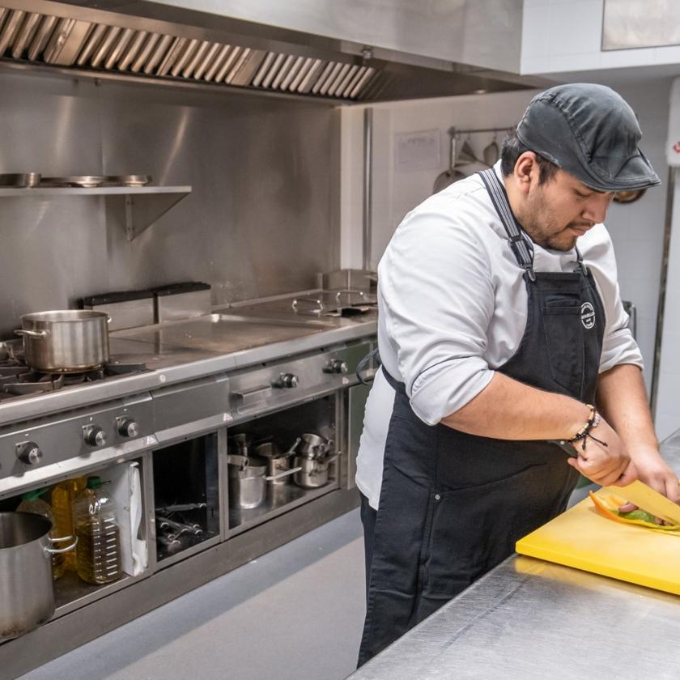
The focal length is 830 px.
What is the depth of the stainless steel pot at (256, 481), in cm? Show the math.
Edge pixels: (228, 468), (299, 468)
Physical span ≈ 26.7 cm
Span in the image = 299 - 228 = 71 px
Distance = focal length × physical span / span in the image = 830 × 26.7 / 71 = 312.1 cm
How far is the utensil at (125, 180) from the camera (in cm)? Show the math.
Edge pixels: (104, 180), (151, 180)
Physical span ≈ 16.7 cm
Span in the image = 151 - 104 = 47 px
Distance = focal length × physical span / span in the image = 830 × 16.7 / 47 = 294.9 cm
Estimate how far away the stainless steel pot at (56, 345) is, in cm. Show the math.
Edge pixels: (16, 333), (108, 333)
Physical span ≈ 26.9 cm
Span in the image = 108 - 16 = 92 px
Distance = focal length × physical span / span in the image = 830 × 26.9 / 92 = 242.7 cm
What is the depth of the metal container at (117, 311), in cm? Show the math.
Edge pixels: (80, 306), (154, 297)
Physical span ≈ 28.8 cm
Span in the image = √((154 - 80)² + (306 - 297)²) = 75 px
Distance = focal length × physical span / span in the image = 830 × 28.8 / 75 = 318.7 cm
